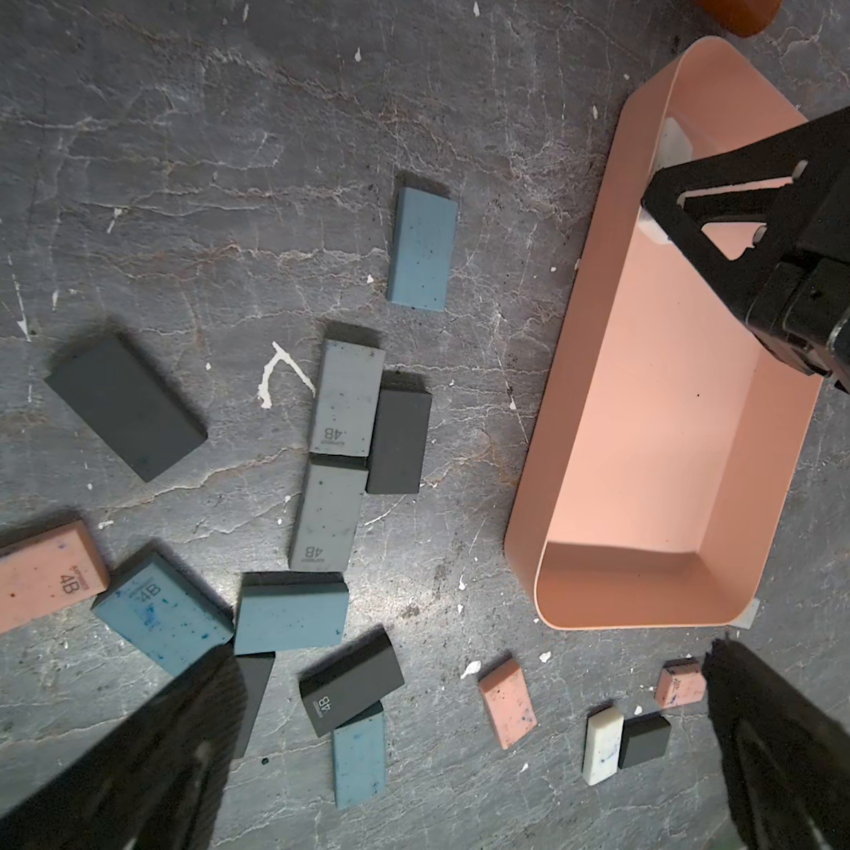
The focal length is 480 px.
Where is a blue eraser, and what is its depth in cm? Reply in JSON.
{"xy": [423, 219], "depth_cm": 19.7}
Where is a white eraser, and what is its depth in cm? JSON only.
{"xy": [608, 721], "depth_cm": 31.5}
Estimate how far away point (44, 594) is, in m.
0.161
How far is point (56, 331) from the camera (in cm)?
15.8
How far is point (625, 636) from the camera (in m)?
0.320
